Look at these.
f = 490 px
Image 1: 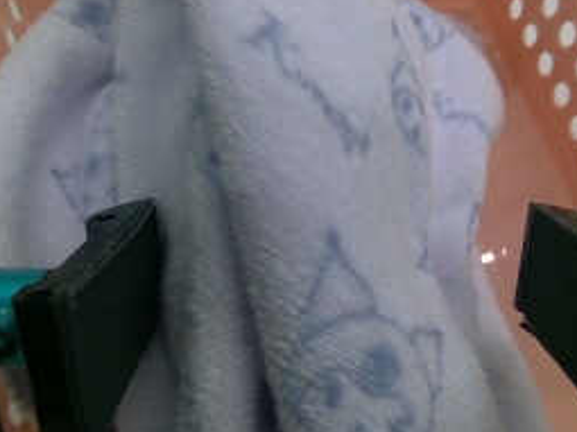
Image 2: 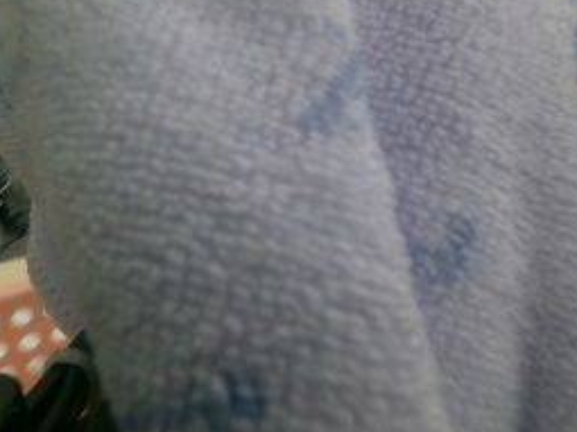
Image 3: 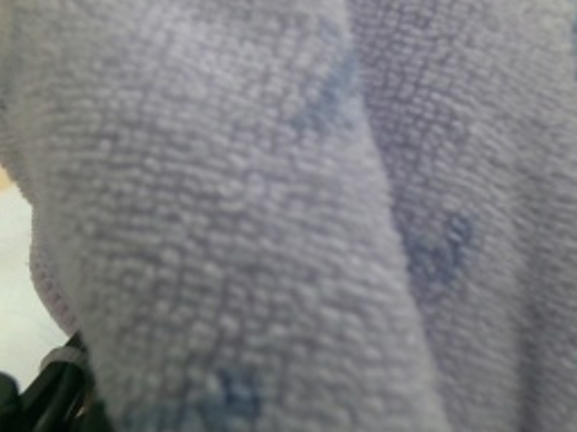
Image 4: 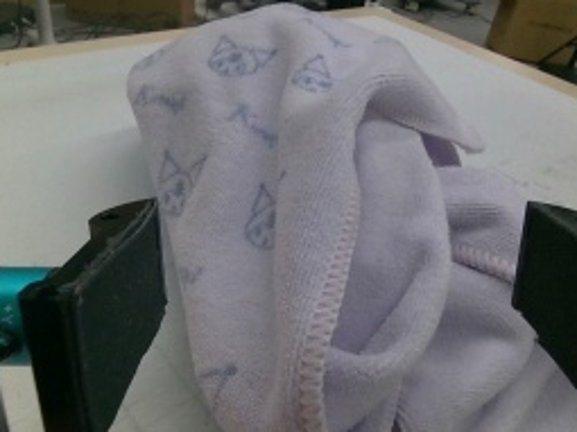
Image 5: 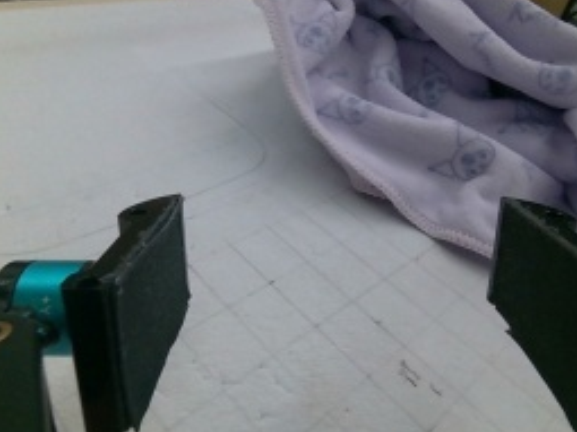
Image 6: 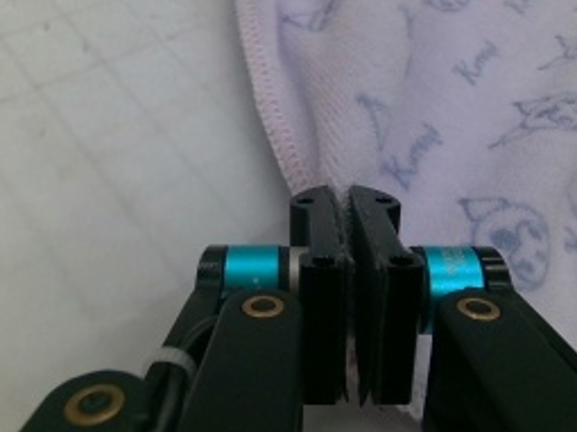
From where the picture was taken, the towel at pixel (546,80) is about six inches away.
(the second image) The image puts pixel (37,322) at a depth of ten inches.
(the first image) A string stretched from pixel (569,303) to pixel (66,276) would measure three inches.
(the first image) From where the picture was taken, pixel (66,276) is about three inches away.
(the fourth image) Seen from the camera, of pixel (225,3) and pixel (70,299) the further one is pixel (225,3).
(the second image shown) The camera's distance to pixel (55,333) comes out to ten inches.
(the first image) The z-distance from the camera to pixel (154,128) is four inches.
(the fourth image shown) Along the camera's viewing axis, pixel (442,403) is six inches out.
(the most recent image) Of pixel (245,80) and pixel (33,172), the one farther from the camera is pixel (245,80).
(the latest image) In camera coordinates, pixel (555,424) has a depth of two inches.
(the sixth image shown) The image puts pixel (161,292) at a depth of four inches.
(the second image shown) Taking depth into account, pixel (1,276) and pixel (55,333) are seven inches apart.
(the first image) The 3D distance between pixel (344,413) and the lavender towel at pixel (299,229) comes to one inch.
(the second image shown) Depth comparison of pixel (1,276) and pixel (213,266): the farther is pixel (1,276).
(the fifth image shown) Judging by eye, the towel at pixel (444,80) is eleven inches from the camera.
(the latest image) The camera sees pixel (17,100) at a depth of five inches.
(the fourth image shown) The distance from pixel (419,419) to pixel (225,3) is ninety-eight inches.
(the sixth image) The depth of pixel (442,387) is three inches.
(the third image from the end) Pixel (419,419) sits six inches from the camera.
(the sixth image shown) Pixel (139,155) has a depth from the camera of five inches.
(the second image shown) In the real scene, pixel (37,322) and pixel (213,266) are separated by nine inches, point to point.
